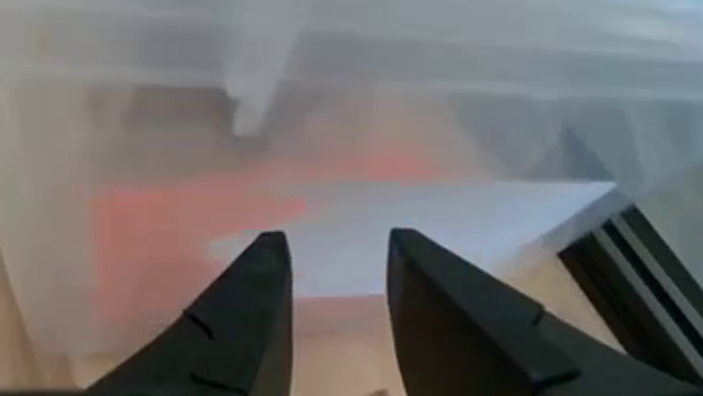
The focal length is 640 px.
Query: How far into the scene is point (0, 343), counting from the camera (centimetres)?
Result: 17 centimetres
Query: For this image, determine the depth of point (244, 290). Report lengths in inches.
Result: 3 inches
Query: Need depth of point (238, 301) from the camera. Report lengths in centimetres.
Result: 8 centimetres
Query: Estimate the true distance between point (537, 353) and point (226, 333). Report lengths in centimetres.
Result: 3 centimetres
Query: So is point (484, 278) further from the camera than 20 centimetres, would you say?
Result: No
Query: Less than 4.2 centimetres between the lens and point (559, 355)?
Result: No
